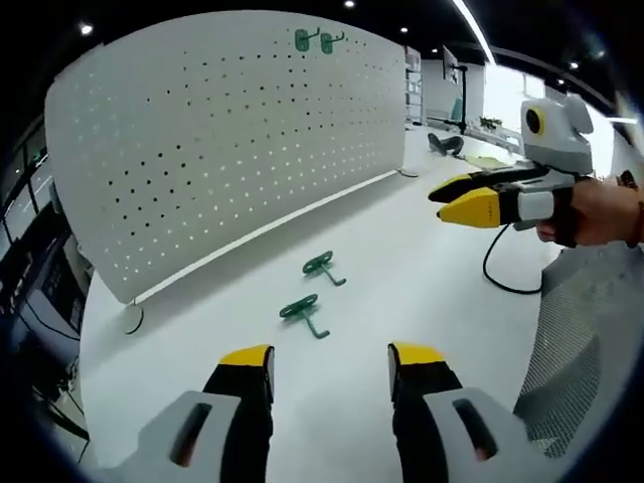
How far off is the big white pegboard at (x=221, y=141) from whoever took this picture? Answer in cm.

23.4

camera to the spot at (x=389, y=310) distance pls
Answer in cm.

21.6

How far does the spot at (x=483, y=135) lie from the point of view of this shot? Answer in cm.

218.8

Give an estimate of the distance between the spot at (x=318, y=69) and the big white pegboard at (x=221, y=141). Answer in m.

0.199

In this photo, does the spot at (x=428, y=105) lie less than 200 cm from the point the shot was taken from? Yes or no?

no

